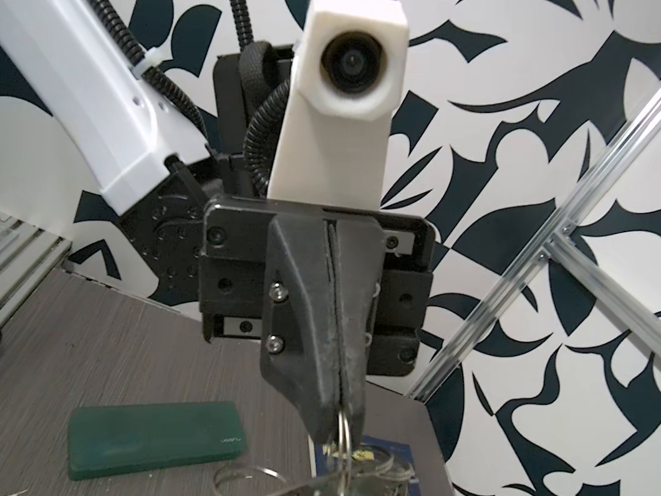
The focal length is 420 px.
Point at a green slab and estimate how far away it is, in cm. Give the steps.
Location: (118, 437)
Edge pixels: (149, 404), (158, 468)
Apparent size = sqrt((158 - 149)^2 + (468 - 404)^2) = 65 px
Actual size: about 7.2 cm
Distance = focal length * actual size / apparent size = 420 * 7.2 / 65 = 46.5 cm
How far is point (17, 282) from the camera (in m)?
0.583
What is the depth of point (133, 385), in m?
0.556
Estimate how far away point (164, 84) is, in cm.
27.5
